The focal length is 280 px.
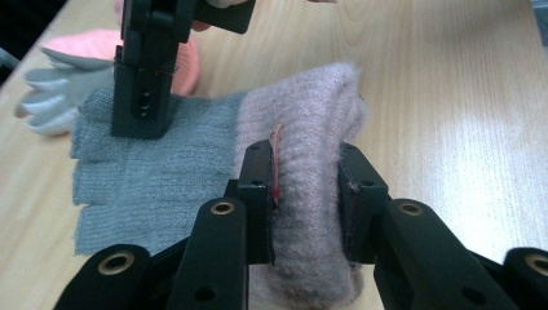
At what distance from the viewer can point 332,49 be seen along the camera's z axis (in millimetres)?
249

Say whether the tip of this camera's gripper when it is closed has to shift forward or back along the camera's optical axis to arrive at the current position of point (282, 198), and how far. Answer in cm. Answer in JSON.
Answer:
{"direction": "back", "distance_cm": 2.2}

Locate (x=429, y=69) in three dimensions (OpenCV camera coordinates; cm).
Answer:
(11.8, -6.5, 21.1)

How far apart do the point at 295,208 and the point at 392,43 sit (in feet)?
0.671

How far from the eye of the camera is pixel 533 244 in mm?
145

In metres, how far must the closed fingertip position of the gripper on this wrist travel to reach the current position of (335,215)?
0.031

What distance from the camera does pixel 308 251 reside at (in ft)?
0.269

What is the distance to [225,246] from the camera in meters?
0.058

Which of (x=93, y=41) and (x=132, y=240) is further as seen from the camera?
(x=93, y=41)

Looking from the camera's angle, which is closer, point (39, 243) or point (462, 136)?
point (462, 136)

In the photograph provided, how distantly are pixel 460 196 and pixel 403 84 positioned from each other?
3.62 inches

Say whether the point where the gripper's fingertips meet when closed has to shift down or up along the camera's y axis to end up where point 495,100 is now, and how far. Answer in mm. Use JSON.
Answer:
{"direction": "up", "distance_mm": 44}

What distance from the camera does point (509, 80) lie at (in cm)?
18.9

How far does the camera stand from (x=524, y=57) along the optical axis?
0.193m

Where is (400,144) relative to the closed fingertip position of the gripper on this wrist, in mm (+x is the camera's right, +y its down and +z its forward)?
(76, -15, 78)

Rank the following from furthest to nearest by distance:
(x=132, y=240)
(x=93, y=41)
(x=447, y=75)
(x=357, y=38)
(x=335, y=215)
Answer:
1. (x=93, y=41)
2. (x=357, y=38)
3. (x=447, y=75)
4. (x=132, y=240)
5. (x=335, y=215)

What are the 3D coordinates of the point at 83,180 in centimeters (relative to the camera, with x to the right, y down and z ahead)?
(-9.5, 1.2, 13.8)

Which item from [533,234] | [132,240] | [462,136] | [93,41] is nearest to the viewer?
[132,240]

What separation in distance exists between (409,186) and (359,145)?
0.043 meters

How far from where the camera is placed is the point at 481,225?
0.156 m

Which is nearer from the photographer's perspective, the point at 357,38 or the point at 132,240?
the point at 132,240

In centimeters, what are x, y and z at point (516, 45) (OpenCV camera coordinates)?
(17.3, -7.8, 19.9)

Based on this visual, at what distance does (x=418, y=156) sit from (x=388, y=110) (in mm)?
42

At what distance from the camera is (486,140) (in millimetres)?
176

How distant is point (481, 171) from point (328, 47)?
15.6 cm

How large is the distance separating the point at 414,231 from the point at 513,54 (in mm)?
211

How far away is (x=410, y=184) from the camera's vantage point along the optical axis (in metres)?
0.177
